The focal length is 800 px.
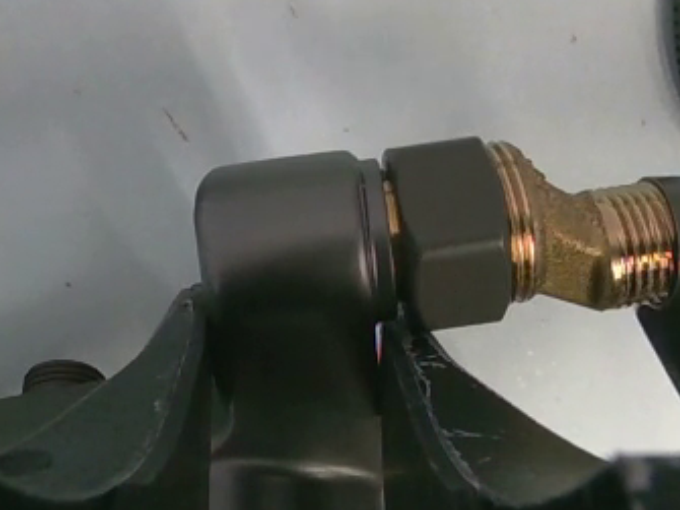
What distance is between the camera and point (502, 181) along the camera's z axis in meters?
0.120

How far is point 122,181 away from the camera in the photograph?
0.193 meters

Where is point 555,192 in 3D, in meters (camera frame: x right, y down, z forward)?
(0.033, -0.010, 0.123)

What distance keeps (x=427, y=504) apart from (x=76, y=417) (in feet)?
0.142

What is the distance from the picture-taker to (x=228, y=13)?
186 mm

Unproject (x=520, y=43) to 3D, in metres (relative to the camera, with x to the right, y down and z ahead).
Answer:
(0.050, -0.059, 0.219)

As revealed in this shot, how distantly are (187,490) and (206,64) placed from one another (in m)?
0.127

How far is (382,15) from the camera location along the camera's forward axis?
20.1 cm

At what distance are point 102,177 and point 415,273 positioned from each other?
0.103 m

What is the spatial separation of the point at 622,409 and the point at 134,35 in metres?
0.221

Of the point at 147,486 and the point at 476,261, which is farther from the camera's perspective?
the point at 476,261

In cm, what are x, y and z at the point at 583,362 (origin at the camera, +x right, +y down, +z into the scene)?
(8.5, 3.7, 28.2)

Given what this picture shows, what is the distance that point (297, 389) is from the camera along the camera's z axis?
124 mm

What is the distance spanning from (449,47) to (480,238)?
11.1 centimetres

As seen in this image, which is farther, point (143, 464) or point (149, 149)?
point (149, 149)

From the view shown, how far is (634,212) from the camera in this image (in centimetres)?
12.4

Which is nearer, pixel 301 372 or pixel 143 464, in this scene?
pixel 143 464

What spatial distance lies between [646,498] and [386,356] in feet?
0.258

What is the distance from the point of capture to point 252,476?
12.4 cm

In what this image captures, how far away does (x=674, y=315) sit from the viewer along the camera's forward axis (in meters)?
0.150

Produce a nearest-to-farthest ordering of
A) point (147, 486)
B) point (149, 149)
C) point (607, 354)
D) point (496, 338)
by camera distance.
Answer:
point (147, 486), point (149, 149), point (496, 338), point (607, 354)

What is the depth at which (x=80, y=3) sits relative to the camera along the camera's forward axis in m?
0.172

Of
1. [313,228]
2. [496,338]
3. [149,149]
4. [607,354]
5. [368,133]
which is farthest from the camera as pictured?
[607,354]
